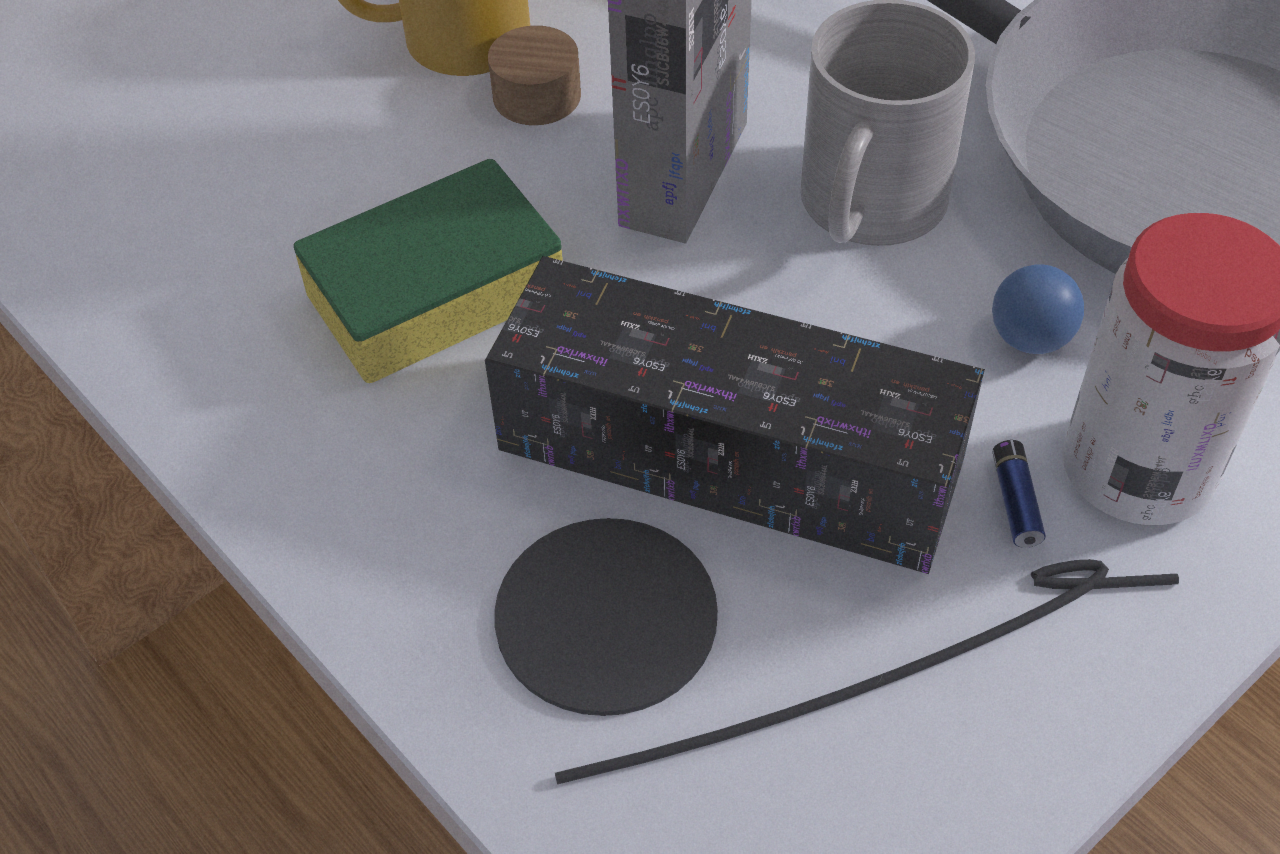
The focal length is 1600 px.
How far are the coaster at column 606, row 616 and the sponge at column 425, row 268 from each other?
Between the coaster at column 606, row 616 and the sponge at column 425, row 268, the distance is 198 millimeters.
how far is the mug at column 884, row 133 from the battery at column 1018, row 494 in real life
The actual distance between the battery at column 1018, row 494 and the mug at column 884, row 133 is close to 186 millimeters.
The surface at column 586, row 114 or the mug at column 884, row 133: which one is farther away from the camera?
Between the surface at column 586, row 114 and the mug at column 884, row 133, the object deeper in the scene is the surface at column 586, row 114.
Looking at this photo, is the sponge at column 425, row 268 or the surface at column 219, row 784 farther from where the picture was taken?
Comparing how far the sponge at column 425, row 268 and the surface at column 219, row 784 are from the camera, the farther is the surface at column 219, row 784.
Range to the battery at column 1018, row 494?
The battery at column 1018, row 494 lies at roughly 710 millimeters from the camera.
